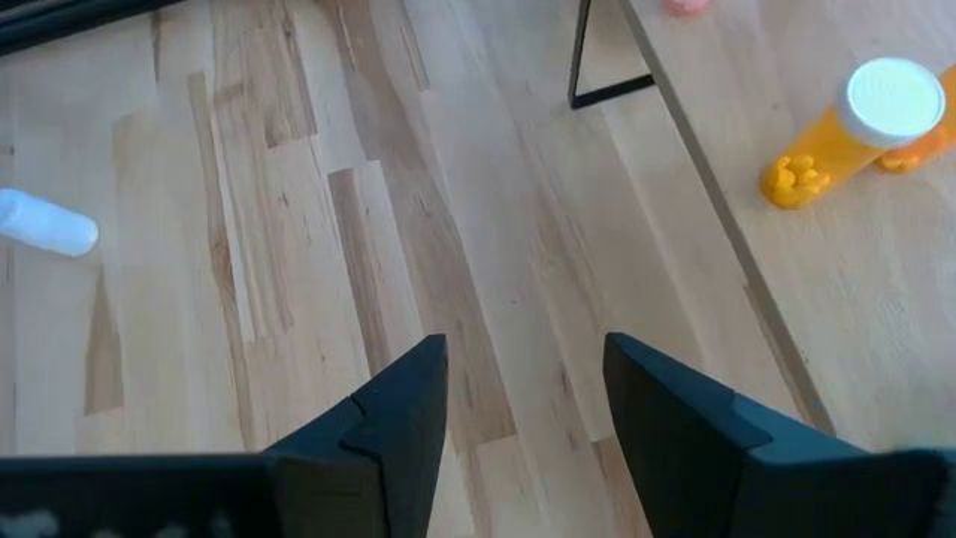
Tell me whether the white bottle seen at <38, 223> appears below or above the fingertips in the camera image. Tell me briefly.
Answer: In the camera image, the white bottle seen at <38, 223> is above the fingertips.
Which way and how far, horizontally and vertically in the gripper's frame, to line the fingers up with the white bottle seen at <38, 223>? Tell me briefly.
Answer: It's 327 mm to the left and 32 mm down.
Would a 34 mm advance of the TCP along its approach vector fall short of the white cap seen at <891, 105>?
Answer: Yes
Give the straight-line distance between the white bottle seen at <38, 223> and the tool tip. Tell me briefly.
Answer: That's about 400 mm.
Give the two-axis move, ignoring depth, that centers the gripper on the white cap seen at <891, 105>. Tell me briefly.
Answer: That's 108 mm to the right and 51 mm up.
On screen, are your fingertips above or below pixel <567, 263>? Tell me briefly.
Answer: In the camera image, the fingertips are below pixel <567, 263>.
